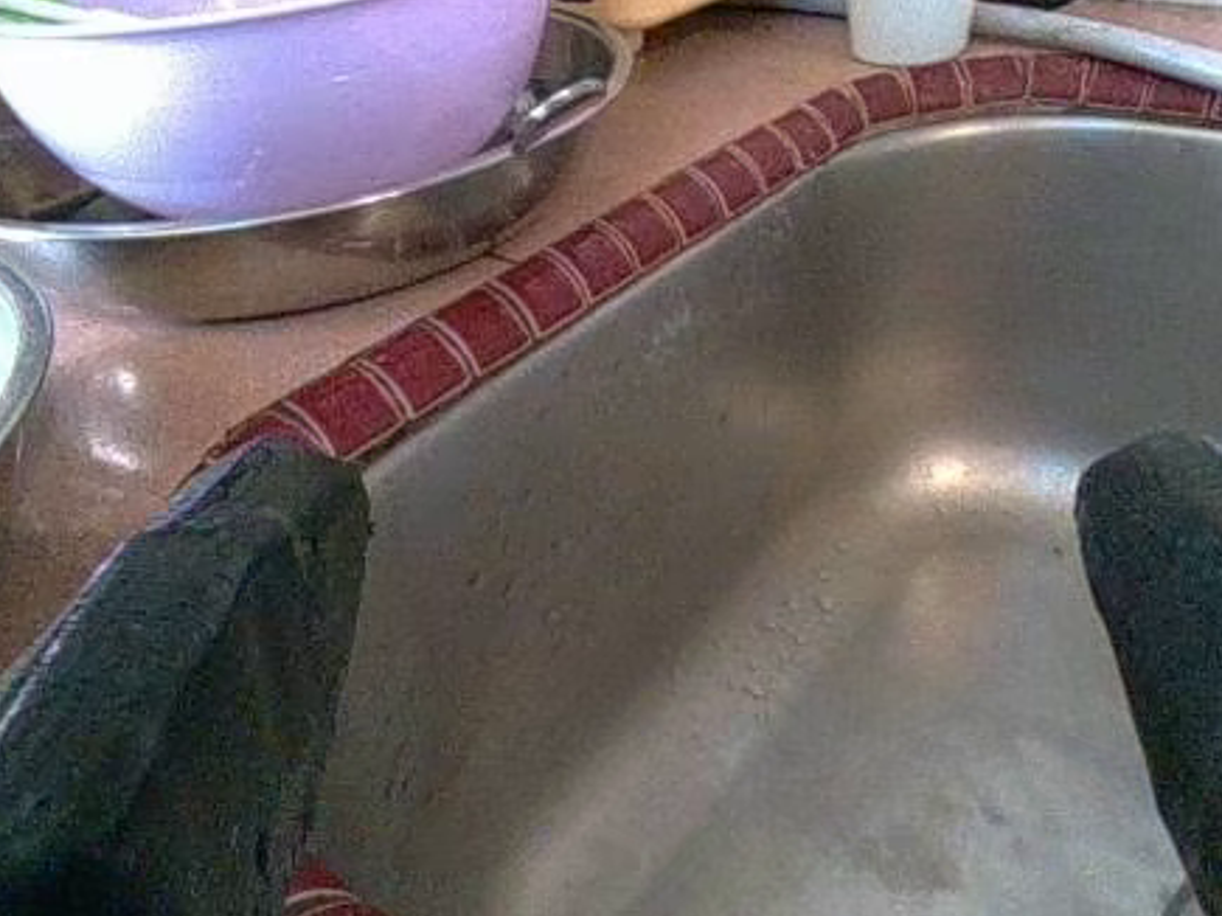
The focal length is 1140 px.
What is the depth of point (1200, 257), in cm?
31.4
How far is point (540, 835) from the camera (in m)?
0.28
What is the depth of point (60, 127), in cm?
24.2
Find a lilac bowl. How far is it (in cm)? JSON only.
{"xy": [324, 54], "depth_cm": 22.4}
